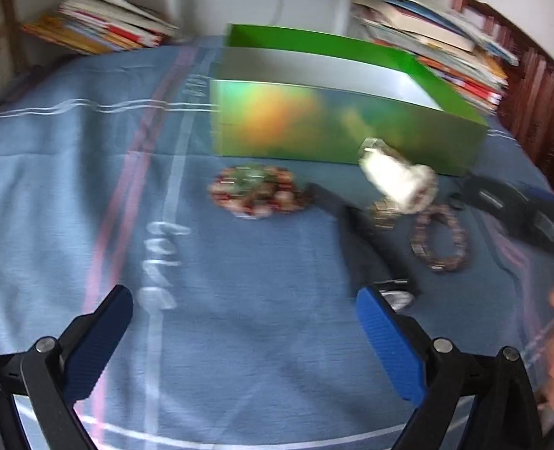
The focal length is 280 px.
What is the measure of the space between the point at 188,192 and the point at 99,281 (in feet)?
0.306

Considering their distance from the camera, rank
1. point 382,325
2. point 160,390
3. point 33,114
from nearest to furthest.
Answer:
1. point 382,325
2. point 160,390
3. point 33,114

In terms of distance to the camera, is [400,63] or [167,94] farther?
[400,63]

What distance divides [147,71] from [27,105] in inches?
7.91

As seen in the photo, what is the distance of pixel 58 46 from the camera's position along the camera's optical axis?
1.120 feet

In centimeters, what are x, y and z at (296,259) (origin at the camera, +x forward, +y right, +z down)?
(17.9, 1.3, 2.2)

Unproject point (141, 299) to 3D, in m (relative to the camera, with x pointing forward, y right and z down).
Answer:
(0.145, -0.077, 0.045)

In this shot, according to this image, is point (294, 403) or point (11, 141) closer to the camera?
point (294, 403)

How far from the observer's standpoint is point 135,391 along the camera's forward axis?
11.3 cm

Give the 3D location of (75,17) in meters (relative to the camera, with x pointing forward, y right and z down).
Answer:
(0.286, -0.338, -0.360)

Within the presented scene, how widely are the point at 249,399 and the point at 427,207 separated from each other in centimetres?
19.5

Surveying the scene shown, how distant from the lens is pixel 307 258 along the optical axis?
181 millimetres

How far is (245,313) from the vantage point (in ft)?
0.500

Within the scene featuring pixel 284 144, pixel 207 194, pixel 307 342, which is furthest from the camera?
pixel 284 144

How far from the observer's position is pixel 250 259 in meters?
0.174

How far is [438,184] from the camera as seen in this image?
0.825 feet

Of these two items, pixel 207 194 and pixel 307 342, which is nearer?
pixel 307 342

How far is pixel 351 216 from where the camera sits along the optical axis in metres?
0.190

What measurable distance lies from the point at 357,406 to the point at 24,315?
0.684ft

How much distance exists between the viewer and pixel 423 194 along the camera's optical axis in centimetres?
19.5

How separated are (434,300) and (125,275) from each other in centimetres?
20.6

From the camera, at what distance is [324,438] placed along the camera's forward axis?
0.113 meters

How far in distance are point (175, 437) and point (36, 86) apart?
53.0 cm
